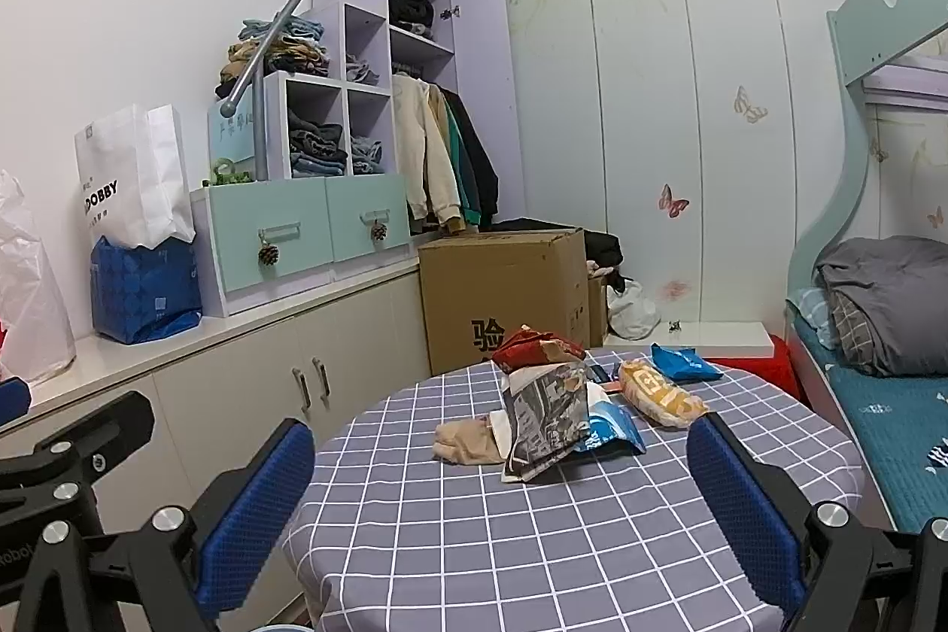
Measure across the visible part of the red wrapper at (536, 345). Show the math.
Physical size ≈ 8.7 cm
Opposite edges: (492, 354), (567, 339)
Apparent size = √((567 - 492)² + (354 - 339)²) = 76 px
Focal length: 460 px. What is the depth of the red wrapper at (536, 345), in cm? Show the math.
Distance = focal length · physical size / apparent size = 460 · 8.7 / 76 = 52.7 cm
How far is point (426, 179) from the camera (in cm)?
151.9
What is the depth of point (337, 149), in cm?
124.3
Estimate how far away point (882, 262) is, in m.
1.17
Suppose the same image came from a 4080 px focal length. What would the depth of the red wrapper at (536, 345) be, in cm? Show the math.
Distance = focal length · physical size / apparent size = 4080 · 8.7 / 76 = 467.1 cm
